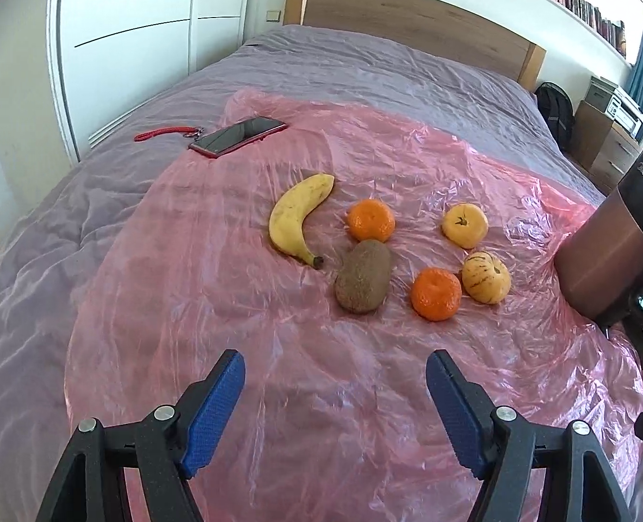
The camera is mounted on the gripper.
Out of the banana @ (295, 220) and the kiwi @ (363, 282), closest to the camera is the kiwi.
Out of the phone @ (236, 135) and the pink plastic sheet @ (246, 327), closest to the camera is the pink plastic sheet.
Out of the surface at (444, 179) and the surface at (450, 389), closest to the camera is the surface at (450, 389).
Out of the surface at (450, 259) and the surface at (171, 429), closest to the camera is the surface at (171, 429).
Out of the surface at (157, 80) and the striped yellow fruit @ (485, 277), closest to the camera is the striped yellow fruit @ (485, 277).
